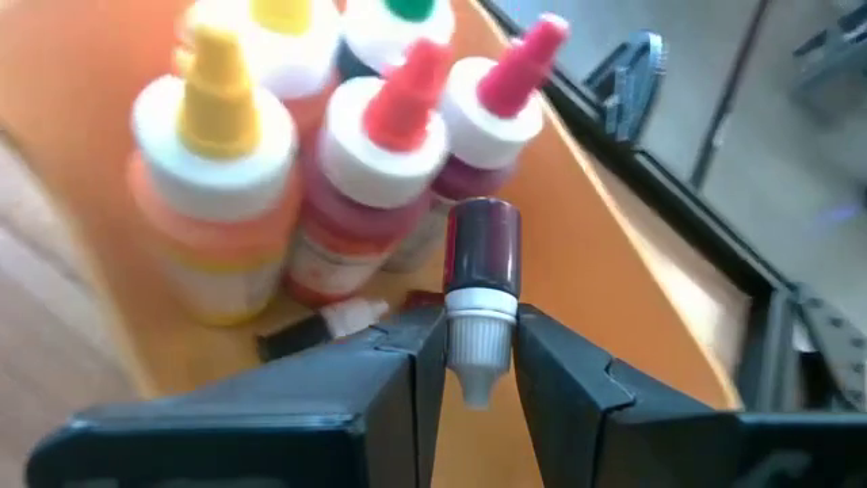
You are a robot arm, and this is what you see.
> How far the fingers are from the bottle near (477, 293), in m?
0.015 m
